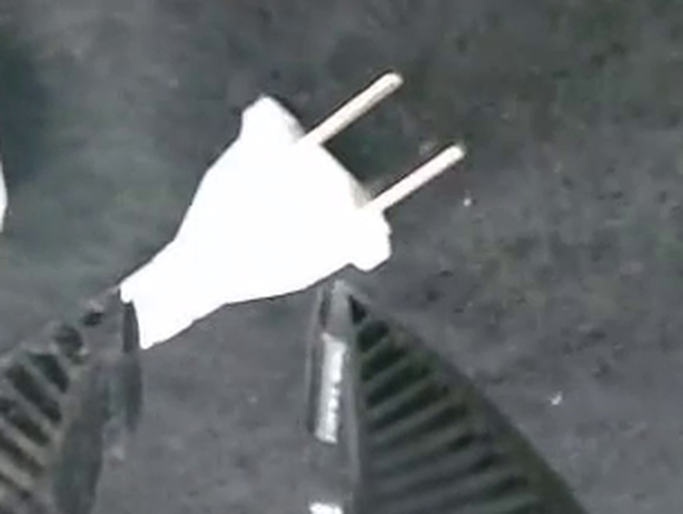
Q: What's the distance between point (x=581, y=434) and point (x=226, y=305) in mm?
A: The distance is about 59 millimeters.
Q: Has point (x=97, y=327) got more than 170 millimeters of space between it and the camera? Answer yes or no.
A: no
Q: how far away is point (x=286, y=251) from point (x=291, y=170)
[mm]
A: That's roughly 11 millimeters.
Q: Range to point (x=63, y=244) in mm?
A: I'd say 136 millimeters.
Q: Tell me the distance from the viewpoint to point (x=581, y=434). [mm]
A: Estimated at 162 millimeters.
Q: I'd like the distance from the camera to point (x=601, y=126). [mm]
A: 132 millimeters or so.
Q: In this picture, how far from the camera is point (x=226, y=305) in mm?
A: The depth is 143 millimeters.
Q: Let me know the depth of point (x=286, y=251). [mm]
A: Around 133 millimeters.
